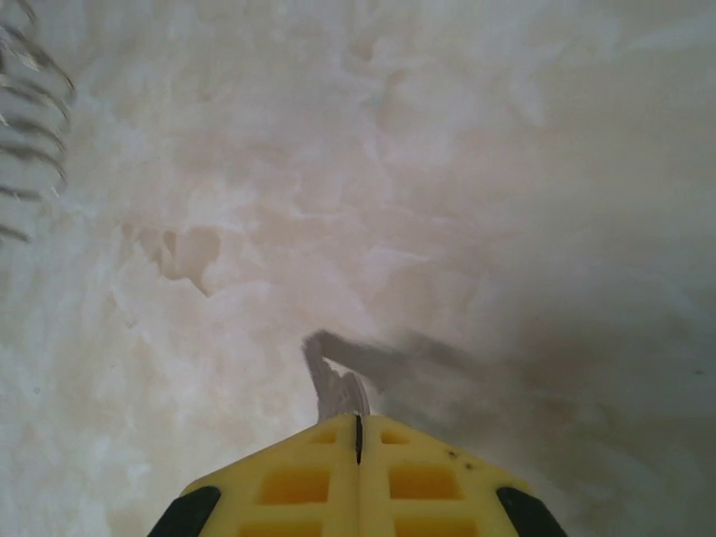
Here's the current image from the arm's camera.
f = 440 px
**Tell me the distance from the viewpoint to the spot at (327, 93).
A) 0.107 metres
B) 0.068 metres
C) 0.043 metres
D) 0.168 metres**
D)

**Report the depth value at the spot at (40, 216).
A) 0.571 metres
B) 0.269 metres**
B)

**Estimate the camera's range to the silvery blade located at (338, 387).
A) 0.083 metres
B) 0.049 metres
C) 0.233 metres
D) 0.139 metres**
D)

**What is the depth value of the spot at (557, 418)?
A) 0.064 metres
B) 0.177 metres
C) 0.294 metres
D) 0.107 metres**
D)

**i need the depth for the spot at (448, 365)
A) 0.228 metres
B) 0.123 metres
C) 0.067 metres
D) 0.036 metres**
B)

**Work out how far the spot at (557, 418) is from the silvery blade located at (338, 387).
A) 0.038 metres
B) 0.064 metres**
B)

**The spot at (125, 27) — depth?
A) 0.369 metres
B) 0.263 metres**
B)

